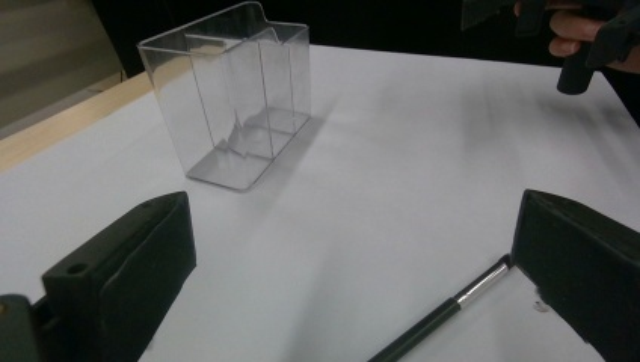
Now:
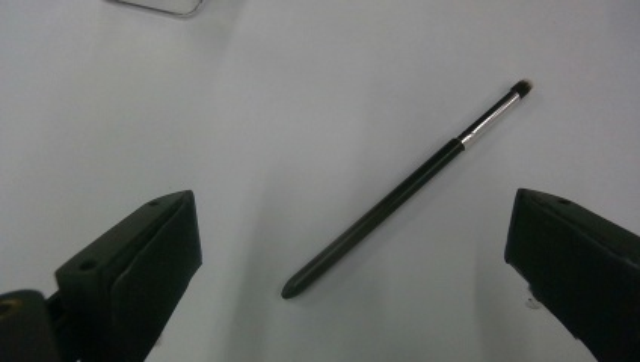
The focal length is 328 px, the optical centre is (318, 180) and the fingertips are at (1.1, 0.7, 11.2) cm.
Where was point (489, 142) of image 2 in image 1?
[486, 305]
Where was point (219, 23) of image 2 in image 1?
[265, 197]
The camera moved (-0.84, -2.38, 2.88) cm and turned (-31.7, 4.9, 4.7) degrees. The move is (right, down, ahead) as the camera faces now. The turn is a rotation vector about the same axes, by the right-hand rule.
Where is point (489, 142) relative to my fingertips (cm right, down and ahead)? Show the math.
Match in image 1: (486, 305)
Lens distortion: small
With the camera's turn undone = (486, 305) rotated by (31.7, -4.9, -4.7) degrees = (448, 104)
Disparity in x = 448 - 489 = -41 px
Pixels from centre = 448 - 318 = 130 px
Depth = (focal length × move right - pixels from centre × move ahead) / disparity = (328 × (-0.84) - 130 × 2.88) / (-41) = (-275.52 - 374.4) / (-41) = -649.92 / (-41) = 15.9 cm
Right of the camera = (x - centre x) × depth / focal length = (489 - 318) × 15.9 / 328 = 8.3 cm
Down from the camera = (y - centre y) × depth / focal length = (142 - 180) × 15.9 / 328 = -1.8 cm
From the fingertips = (right, down, depth) - fingertips = (8.3, -1.8, 15.9) - (1.1, 0.7, 11.2) = (7.2, -2.5, 4.7) cm
Would the fingertips close on that exact spot? no
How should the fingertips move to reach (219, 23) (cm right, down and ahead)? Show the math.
Match in image 1: (265, 197)
Lens distortion: small, but there's too little parallax to triangulate reliably
Depth ≈ 17.4 cm
Right of the camera = (x - centre x) × depth / focal length = (219 - 318) × 17.4 / 328 = -5.3 cm
Down from the camera = (y - centre y) × depth / focal length = (23 - 180) × 17.4 / 328 = -8.3 cm
From the fingertips = (right, down, depth) - fingertips = (-5.3, -8.3, 17.4) - (1.1, 0.7, 11.2) = (-6.4, -9.0, 6.2) cm
Would the fingertips close on that exact spot? no
